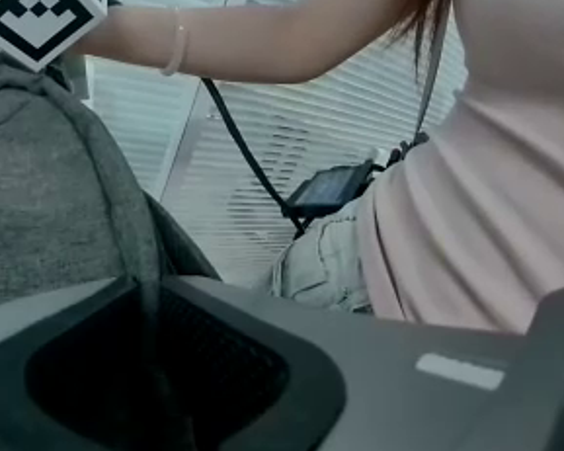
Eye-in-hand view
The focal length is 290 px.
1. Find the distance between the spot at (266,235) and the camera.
That's 0.913 metres.
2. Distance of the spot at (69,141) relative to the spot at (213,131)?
Straight line: 0.470 metres.
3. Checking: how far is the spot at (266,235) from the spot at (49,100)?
That's roughly 0.802 metres.
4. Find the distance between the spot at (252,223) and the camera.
Estimated at 0.840 metres.
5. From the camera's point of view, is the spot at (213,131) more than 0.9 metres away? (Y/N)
N.
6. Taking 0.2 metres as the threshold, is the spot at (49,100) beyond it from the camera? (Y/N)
N.
